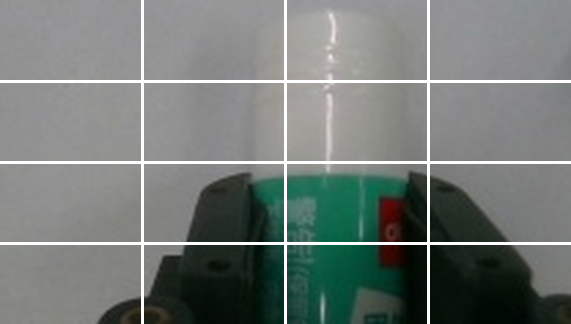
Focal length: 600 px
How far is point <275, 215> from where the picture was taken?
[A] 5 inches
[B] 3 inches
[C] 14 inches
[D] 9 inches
B

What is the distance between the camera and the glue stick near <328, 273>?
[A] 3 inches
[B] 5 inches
A

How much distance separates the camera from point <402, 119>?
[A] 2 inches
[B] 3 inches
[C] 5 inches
B

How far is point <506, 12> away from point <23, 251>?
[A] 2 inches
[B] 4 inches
B

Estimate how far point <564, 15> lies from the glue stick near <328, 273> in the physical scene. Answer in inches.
3 inches

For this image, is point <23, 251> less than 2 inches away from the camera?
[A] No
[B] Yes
A

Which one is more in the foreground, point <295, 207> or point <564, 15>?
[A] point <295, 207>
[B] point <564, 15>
A

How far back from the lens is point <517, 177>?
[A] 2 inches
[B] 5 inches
B

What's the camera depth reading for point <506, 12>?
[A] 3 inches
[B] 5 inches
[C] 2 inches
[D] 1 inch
B

